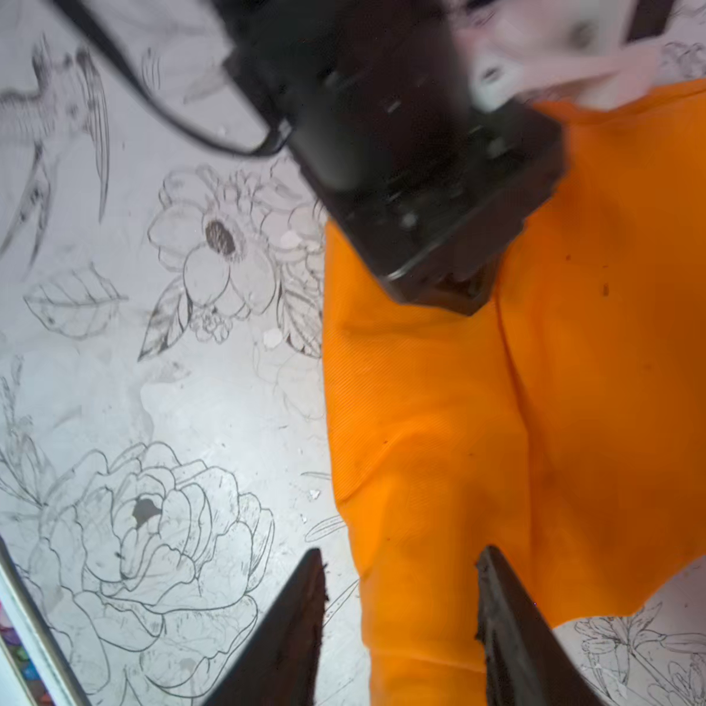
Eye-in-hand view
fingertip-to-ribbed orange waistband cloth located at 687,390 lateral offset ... right by 154 millimetres
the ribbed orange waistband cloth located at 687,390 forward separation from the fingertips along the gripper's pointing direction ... 121 millimetres
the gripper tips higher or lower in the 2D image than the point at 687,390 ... lower
